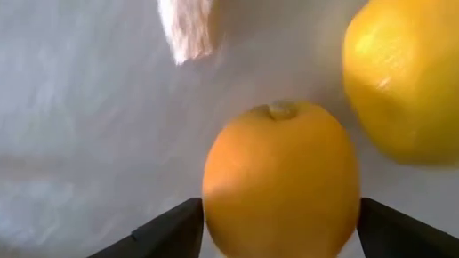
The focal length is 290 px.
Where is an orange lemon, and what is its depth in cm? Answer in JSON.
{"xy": [280, 192], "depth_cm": 8.4}
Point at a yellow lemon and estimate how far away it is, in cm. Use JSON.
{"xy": [433, 80], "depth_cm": 7.3}
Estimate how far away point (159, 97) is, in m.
0.117
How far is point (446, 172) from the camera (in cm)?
13.6
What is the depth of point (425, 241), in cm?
7.0
